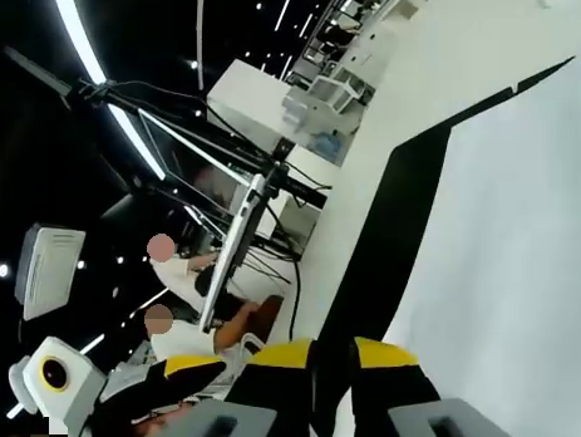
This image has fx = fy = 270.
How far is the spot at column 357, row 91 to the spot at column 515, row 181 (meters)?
Approximately 3.073m.
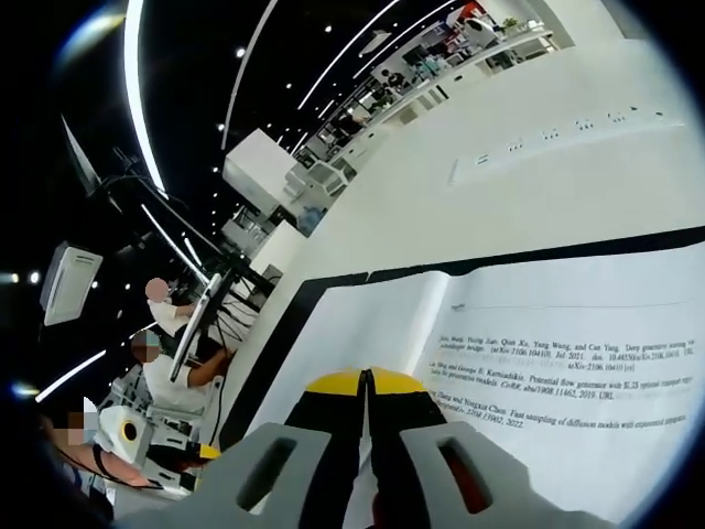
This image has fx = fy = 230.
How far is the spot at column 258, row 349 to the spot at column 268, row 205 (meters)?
Approximately 4.434m.
